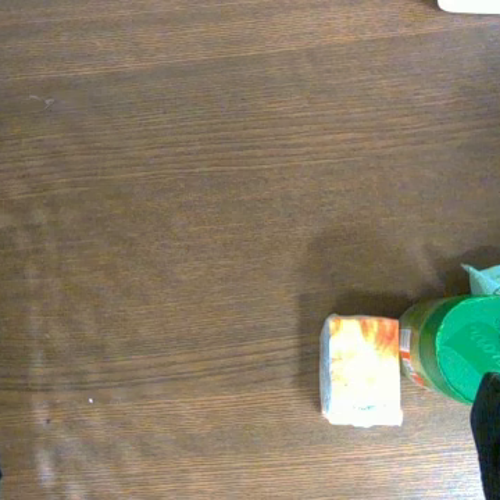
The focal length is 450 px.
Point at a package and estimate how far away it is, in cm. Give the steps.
Position in the image: (361, 338)
Edges: (357, 317), (362, 427)
Span in pixels = √((362 - 357)² + (427 - 317)²) = 110 px
Actual span ≈ 7.6 cm
Distance from the camera = focal length × actual span / span in pixels = 450 × 7.6 / 110 = 31.1 cm
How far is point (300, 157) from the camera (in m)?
0.378
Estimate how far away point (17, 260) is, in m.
0.375
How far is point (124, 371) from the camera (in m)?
0.355
